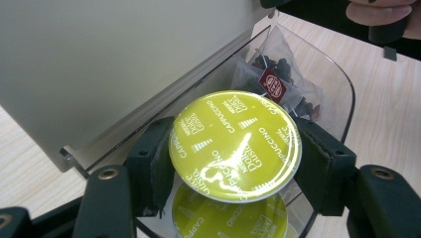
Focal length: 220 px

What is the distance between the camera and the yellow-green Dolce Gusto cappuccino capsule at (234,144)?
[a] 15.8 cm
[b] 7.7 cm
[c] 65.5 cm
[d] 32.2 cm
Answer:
b
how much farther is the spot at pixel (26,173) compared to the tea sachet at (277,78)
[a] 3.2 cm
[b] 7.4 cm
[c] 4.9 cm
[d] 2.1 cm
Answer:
c
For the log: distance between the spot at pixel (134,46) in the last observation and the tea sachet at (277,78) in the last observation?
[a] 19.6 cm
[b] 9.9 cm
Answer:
b
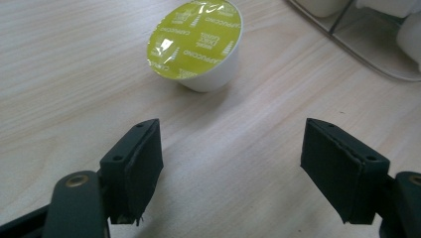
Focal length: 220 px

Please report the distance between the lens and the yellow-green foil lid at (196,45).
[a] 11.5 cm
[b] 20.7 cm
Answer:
a
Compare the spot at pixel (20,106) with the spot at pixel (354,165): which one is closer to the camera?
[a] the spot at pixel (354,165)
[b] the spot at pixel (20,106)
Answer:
a
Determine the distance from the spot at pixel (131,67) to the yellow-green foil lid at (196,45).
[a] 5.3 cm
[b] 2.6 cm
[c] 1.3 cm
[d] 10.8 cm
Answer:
a
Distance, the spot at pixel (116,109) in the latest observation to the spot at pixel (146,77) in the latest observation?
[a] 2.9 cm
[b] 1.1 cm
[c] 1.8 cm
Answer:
a
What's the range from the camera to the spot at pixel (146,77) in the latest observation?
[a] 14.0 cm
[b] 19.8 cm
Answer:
a
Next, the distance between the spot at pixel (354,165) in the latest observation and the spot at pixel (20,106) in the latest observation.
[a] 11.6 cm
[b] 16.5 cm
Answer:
b
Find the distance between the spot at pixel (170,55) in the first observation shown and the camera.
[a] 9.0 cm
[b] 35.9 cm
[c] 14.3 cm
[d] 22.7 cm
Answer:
a
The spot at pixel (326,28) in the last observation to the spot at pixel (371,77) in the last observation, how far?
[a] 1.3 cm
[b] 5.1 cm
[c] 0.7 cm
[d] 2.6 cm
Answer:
b
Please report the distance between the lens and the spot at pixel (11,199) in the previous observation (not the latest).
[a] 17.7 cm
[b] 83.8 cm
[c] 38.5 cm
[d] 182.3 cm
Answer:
a
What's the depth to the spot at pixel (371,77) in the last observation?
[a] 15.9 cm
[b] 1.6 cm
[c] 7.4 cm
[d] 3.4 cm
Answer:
a
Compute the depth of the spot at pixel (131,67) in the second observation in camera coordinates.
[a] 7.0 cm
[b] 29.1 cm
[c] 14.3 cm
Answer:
c
